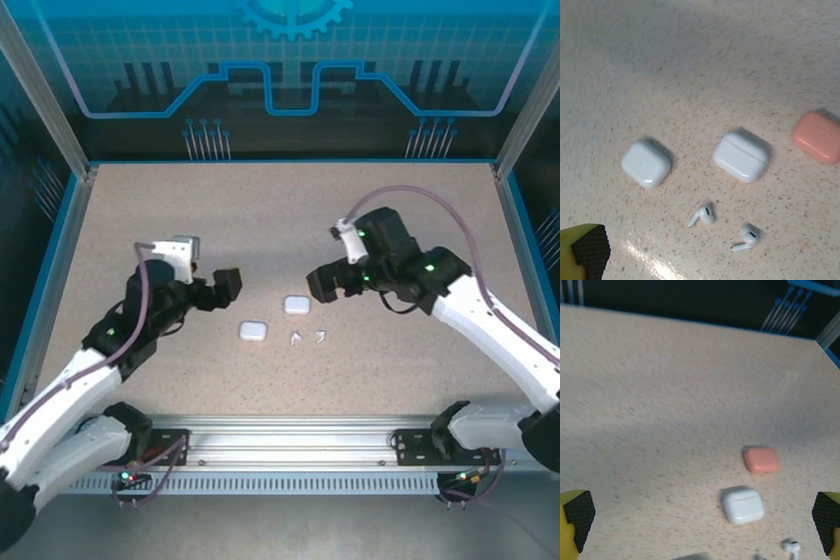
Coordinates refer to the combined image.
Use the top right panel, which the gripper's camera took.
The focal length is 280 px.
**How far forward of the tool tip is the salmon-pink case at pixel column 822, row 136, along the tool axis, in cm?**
18.9 centimetres

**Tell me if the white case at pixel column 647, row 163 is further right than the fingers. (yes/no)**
no

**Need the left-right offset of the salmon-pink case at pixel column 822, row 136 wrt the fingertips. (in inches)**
right: 3.5 inches

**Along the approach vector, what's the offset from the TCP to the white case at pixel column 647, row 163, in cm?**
20.6 centimetres

